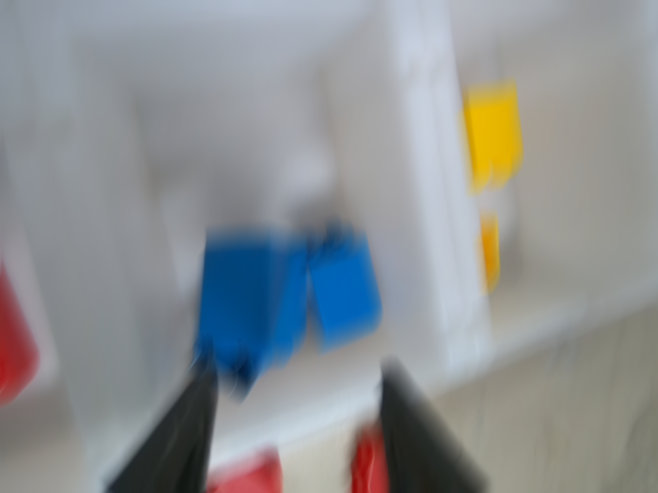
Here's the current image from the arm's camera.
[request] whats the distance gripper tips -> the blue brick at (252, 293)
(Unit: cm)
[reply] 3.8 centimeters.
